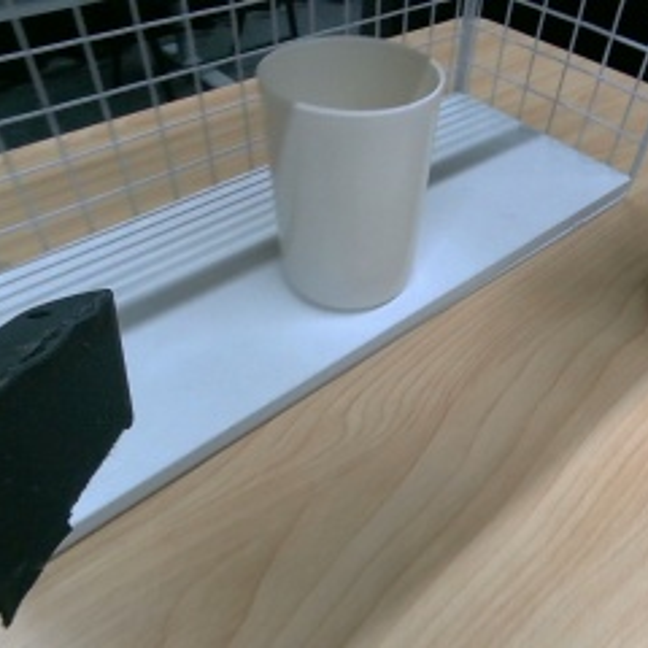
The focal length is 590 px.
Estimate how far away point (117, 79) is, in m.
1.815
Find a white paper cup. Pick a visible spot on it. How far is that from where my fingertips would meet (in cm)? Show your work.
Where the fingertips would meet: pixel (425, 334), depth ≈ 11.2 cm
White paper cup: pixel (349, 87), depth ≈ 26.0 cm
Ahead = object depth − fingertip depth = 26.0 − 11.2 = 14.8 cm
Right of the fingertips ≈ -2.0 cm
Down from the fingertips ≈ -10.7 cm
Total distance = √(ahead² + right² + down²) = √(14.8² + (-2.0)² + (-10.7)²) = 18.4 cm
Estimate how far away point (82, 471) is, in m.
0.074
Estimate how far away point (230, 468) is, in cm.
23.5
